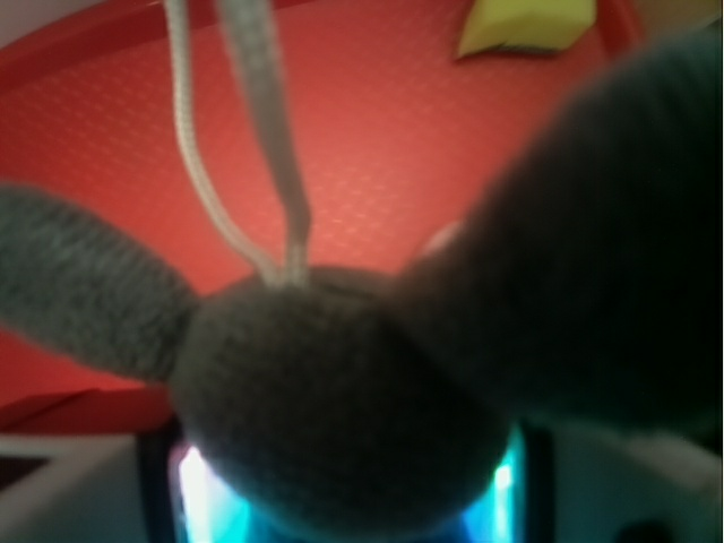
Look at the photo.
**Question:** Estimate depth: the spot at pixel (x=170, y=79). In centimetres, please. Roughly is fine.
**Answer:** Around 18 centimetres.

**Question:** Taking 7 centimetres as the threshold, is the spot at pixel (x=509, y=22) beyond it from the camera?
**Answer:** Yes

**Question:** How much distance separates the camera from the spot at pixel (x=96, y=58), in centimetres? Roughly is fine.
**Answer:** The spot at pixel (x=96, y=58) sits about 18 centimetres away.

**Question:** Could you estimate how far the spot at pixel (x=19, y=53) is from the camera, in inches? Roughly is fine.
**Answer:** I'd say 7 inches.

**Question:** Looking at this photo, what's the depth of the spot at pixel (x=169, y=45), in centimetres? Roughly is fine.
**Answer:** Close to 18 centimetres.

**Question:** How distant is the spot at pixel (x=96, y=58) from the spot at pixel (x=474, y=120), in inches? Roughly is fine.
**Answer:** It comes to 8 inches.

